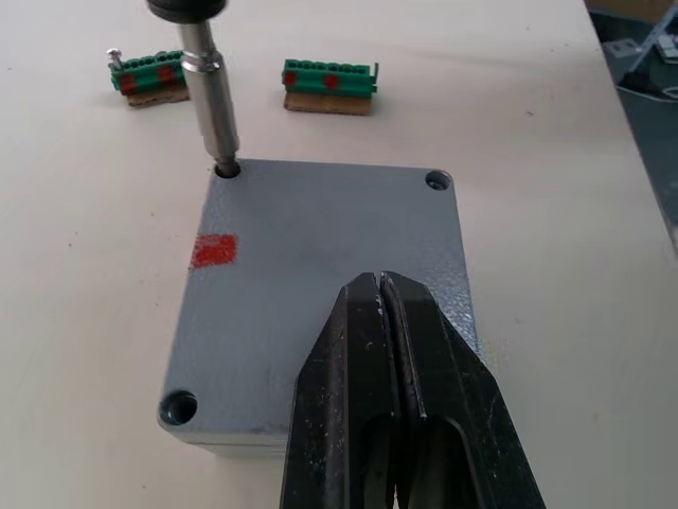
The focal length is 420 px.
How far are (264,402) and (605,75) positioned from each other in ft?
0.937

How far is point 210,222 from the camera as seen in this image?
112mm

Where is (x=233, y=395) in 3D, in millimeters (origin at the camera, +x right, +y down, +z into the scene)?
(-23, 31, 90)

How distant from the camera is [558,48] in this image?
0.878 ft

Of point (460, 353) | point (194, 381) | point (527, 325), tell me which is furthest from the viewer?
point (527, 325)

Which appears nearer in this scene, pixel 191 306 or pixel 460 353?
pixel 460 353

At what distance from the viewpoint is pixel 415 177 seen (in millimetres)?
124

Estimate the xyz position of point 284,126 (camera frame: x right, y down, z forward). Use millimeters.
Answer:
(-28, -64, 211)

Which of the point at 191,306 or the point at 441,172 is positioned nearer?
the point at 191,306

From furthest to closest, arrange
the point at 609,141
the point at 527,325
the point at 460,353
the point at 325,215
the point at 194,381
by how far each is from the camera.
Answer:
the point at 609,141
the point at 527,325
the point at 325,215
the point at 194,381
the point at 460,353

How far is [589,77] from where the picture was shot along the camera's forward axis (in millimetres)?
255

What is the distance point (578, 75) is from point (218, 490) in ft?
0.948

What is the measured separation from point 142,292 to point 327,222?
88mm

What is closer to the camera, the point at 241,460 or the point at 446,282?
the point at 446,282

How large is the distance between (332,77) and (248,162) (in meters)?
0.108

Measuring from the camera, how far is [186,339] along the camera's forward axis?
95mm

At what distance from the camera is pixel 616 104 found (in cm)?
24.3

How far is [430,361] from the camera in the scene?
65 mm

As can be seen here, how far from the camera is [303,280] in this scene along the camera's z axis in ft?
0.345

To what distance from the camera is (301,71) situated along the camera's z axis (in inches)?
8.11

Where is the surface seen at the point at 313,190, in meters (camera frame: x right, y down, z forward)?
(-0.008, -0.018, 0.119)

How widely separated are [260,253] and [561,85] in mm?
231

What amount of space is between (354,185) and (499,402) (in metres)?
0.076
